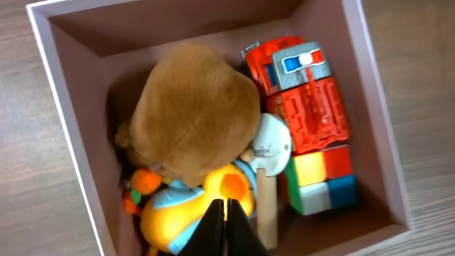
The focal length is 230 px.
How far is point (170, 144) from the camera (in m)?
0.16
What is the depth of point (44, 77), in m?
0.21
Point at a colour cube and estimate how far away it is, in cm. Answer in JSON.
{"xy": [320, 180], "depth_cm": 18.0}
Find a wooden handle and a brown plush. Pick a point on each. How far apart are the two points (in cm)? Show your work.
Wooden handle: at (266, 210), depth ≈ 17.6 cm
Brown plush: at (195, 114), depth ≈ 15.2 cm
Gap in the image plane ≈ 8.8 cm
Depth gap = 17.6 - 15.2 = 2.4 cm
Straight-line distance = √(gap in the image plane² + depth gap²) = √(8.8² + 2.4²) = 9.1 cm
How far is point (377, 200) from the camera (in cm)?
16.6
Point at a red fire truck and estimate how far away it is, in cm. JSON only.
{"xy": [306, 93], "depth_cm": 16.5}
